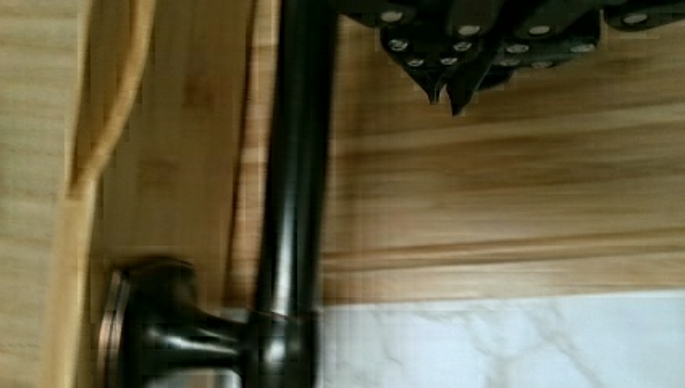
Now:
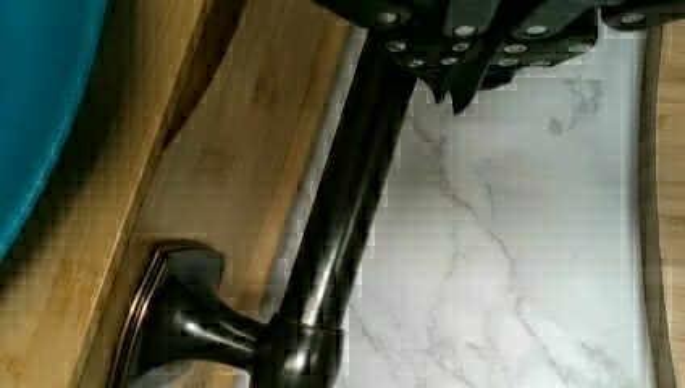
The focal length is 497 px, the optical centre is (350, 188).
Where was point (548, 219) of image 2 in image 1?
hidden
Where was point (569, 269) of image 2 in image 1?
hidden
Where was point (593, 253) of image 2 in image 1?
hidden
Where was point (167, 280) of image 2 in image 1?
moved
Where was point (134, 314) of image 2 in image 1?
moved
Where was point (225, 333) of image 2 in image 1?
moved
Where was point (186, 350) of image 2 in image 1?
moved
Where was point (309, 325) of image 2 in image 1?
moved
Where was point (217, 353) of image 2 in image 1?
moved
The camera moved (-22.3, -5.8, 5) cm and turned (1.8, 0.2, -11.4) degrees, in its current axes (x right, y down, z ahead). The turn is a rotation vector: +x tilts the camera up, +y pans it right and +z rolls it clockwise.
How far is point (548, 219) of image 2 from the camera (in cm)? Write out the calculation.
Match in image 1: hidden, so can't triangulate
Depth ~ 23.3 cm
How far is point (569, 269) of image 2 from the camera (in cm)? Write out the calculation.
Match in image 1: hidden, so can't triangulate
Depth ~ 22.8 cm
